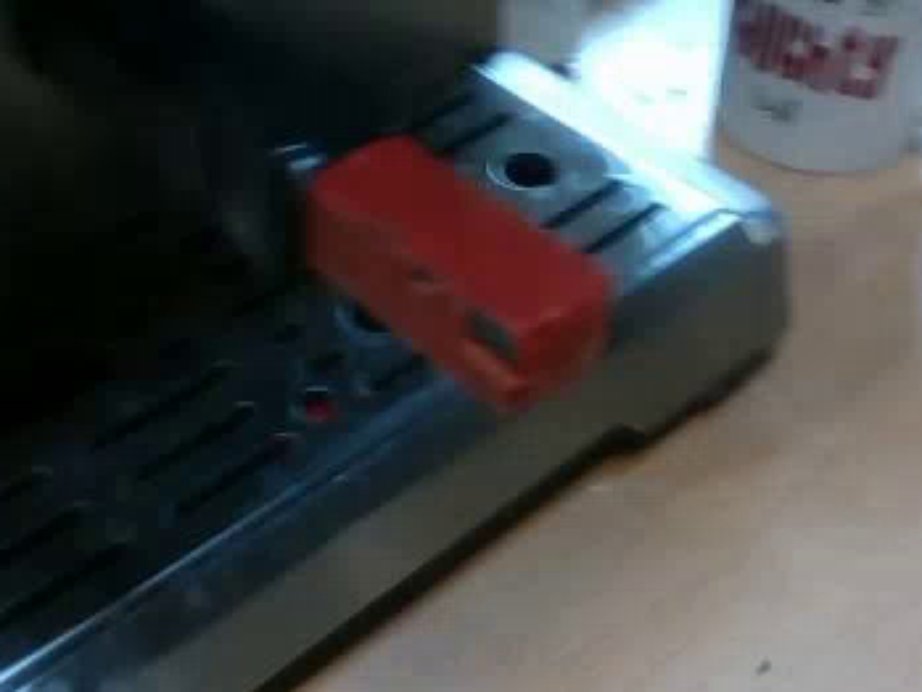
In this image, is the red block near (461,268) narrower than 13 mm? No
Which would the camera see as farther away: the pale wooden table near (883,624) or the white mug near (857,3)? white mug
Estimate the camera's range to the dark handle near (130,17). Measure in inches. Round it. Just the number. 10
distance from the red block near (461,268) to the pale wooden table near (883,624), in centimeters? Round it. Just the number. 24
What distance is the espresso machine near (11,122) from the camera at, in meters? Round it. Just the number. 0.40
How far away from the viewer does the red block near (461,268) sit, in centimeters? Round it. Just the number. 22
